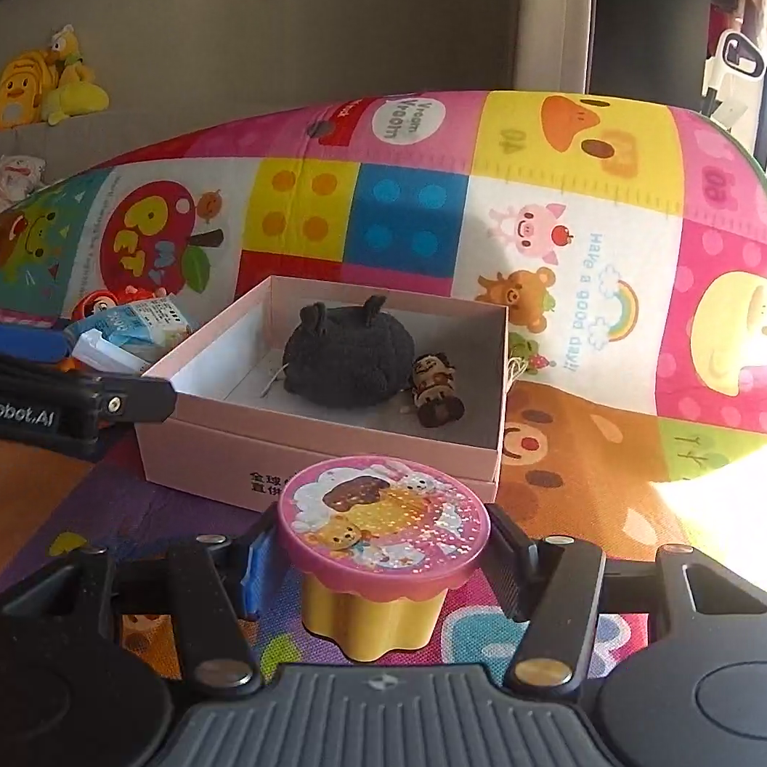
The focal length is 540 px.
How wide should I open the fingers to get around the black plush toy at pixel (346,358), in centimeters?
8.9 cm
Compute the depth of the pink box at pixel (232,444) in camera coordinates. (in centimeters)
27.3 cm
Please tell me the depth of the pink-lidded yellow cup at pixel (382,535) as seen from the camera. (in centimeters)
11.2 cm
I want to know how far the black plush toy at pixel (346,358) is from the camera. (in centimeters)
35.0 cm
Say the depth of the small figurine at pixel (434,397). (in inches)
14.7 in
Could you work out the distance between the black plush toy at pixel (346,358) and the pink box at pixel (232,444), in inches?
4.1 in
